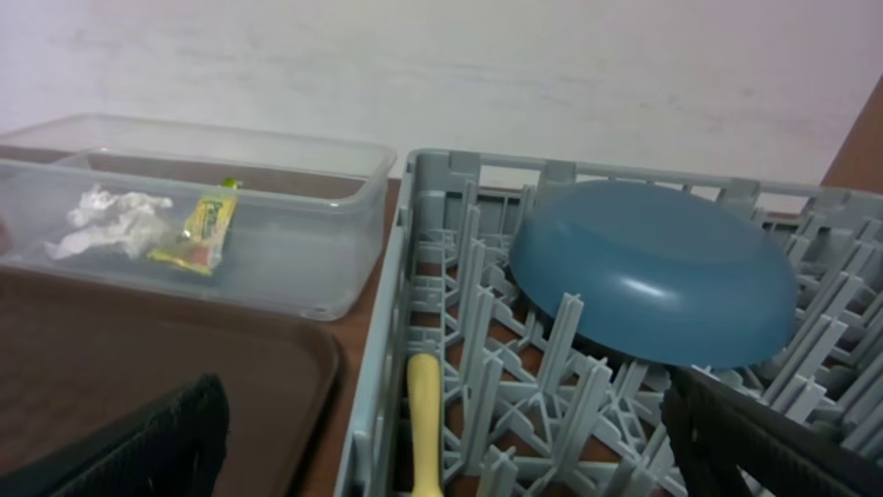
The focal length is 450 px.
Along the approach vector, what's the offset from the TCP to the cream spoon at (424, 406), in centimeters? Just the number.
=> 13.2
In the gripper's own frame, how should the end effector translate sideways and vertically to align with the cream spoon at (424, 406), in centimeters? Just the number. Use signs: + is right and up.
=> (-0.9, -12.8)
